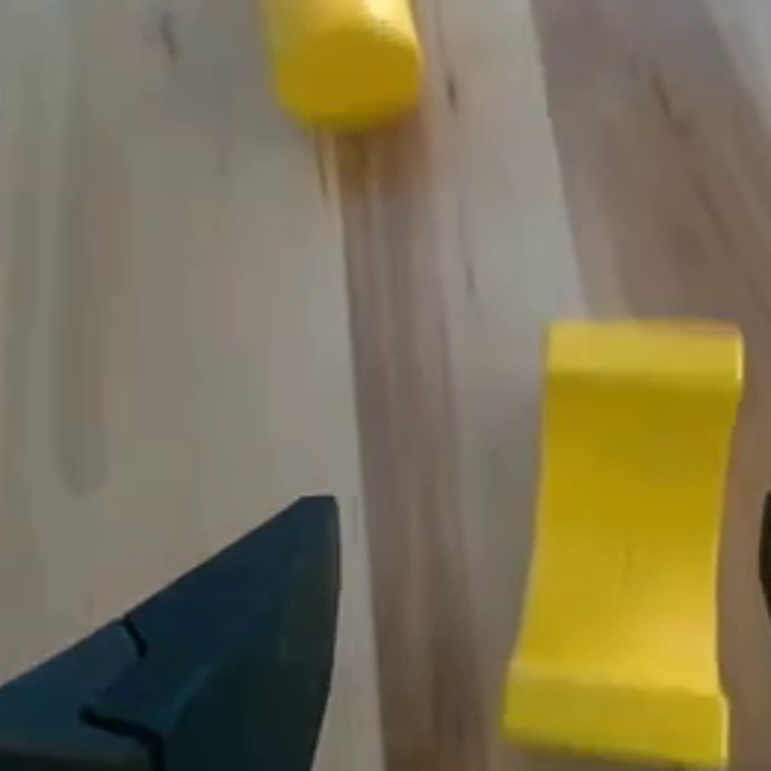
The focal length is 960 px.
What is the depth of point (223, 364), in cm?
18.5
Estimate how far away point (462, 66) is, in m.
0.20
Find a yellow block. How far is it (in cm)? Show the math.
Position in the image: (612, 689)
Edge pixels: (614, 754), (633, 323)
Span in pixels = sqrt((633 - 614)^2 + (754 - 323)^2) = 431 px
True span: about 6.1 cm
Depth = focal length * true span / span in pixels = 960 * 6.1 / 431 = 13.6 cm
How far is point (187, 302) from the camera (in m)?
0.19
